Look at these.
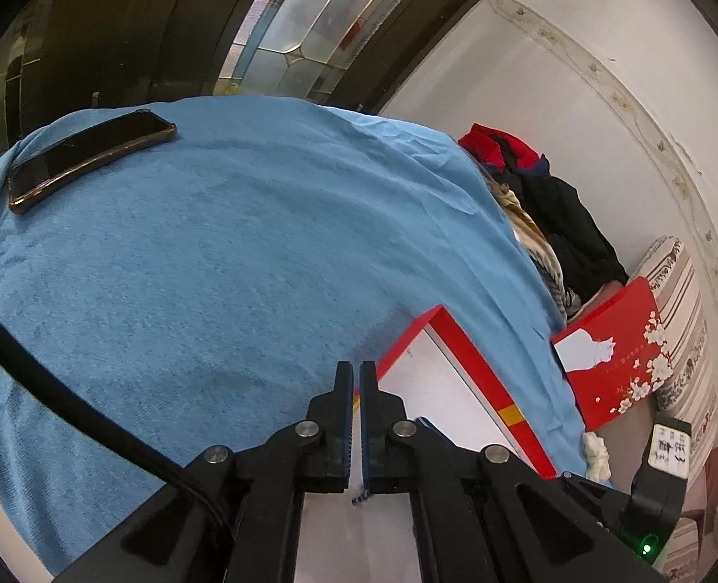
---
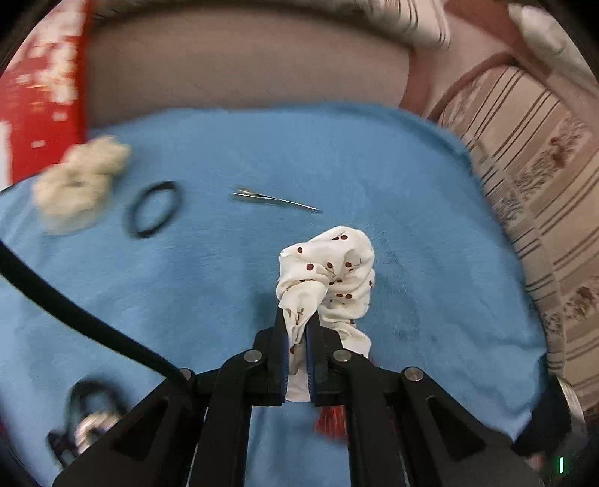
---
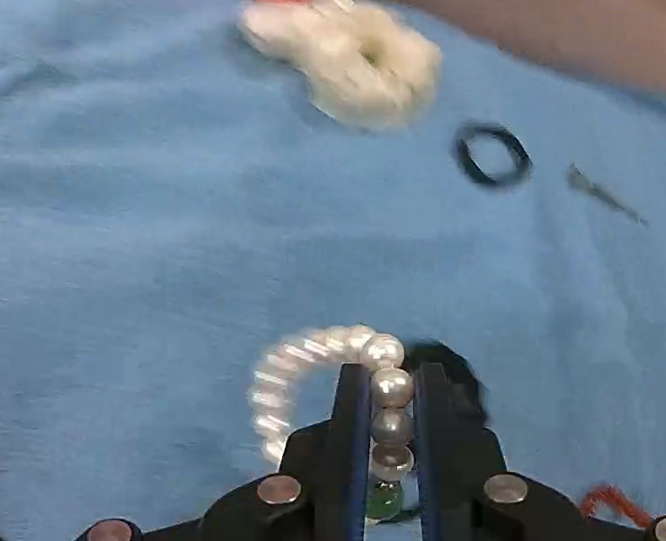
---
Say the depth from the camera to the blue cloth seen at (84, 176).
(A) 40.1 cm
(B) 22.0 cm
B
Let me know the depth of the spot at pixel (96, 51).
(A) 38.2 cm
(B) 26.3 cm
B
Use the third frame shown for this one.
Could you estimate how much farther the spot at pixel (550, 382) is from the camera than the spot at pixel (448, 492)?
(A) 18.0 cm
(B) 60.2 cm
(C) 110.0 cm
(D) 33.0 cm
A
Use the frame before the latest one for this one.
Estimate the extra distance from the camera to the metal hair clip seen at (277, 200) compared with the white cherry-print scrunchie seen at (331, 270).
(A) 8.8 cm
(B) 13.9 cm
A
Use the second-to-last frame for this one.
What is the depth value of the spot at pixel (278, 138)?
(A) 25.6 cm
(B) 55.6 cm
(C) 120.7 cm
A
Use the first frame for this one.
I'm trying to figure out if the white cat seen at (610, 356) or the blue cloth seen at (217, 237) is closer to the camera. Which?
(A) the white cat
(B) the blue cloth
B
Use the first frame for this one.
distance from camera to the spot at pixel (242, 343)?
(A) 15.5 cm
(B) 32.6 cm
A
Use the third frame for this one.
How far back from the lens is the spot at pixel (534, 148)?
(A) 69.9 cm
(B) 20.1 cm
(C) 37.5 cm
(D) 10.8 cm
C
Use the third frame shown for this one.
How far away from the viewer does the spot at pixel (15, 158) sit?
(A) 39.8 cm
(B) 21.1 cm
B
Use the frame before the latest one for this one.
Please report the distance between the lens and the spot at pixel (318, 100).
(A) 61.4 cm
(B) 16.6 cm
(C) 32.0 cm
C
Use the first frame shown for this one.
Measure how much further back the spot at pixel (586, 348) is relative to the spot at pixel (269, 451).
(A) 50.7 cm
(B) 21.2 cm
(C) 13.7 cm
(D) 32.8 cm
D
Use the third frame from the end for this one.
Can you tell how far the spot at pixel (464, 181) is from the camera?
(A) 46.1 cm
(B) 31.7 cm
A
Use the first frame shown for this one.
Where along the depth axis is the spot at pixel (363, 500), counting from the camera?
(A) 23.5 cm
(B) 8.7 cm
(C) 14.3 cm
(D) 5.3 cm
C
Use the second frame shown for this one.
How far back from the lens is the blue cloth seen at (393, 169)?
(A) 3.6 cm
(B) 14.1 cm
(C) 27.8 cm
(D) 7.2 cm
C
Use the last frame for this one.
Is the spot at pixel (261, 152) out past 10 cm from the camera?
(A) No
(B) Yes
B
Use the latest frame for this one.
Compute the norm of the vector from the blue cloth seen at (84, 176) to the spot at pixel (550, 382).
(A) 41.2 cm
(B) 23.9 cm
B
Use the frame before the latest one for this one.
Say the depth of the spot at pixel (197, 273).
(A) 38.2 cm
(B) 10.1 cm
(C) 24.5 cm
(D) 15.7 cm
D
